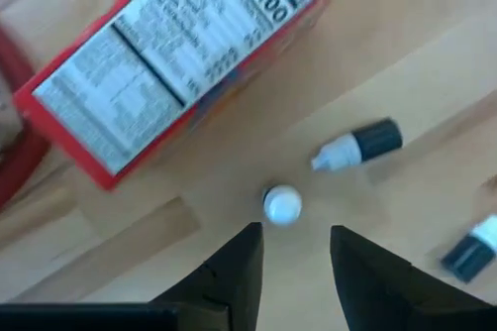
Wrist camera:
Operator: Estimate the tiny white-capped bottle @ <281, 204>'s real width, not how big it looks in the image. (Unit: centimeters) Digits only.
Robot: 1.9
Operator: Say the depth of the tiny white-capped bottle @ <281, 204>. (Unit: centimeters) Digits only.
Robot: 15.4
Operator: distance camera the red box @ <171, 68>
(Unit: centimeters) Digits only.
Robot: 10.1
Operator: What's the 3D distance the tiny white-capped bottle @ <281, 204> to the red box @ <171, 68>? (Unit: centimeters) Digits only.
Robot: 7.9
